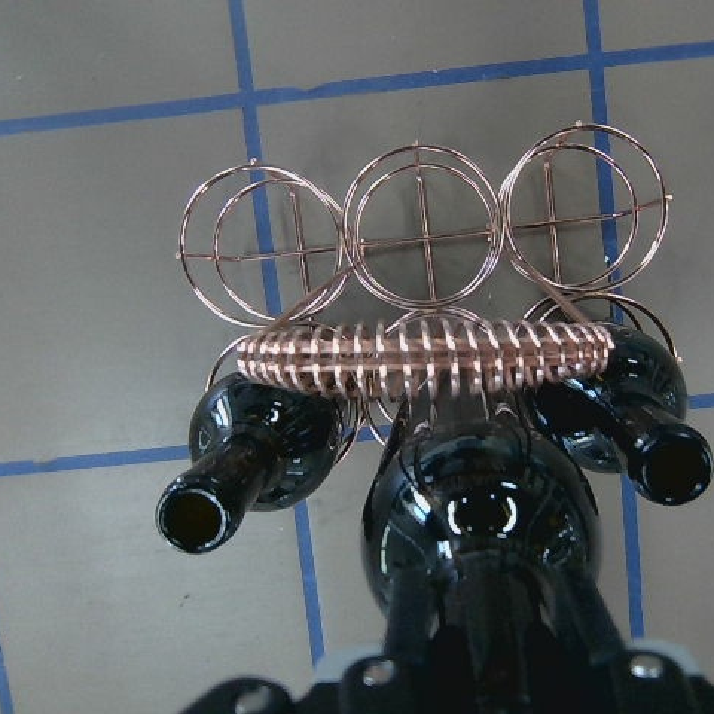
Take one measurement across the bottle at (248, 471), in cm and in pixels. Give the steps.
Real size ≈ 5.8 cm
Opposite edges: (189, 448), (307, 495)
Apparent size = √((307 − 189)² + (495 − 448)²) = 127 px
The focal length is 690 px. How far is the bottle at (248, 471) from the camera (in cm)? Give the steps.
Depth = focal length × real size / apparent size = 690 × 5.8 / 127 = 31.5 cm
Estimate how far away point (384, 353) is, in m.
0.162
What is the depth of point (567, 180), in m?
0.473
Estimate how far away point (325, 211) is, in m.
0.477
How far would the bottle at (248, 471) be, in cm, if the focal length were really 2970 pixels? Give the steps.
Depth = focal length × real size / apparent size = 2970 × 5.8 / 127 = 135.6 cm
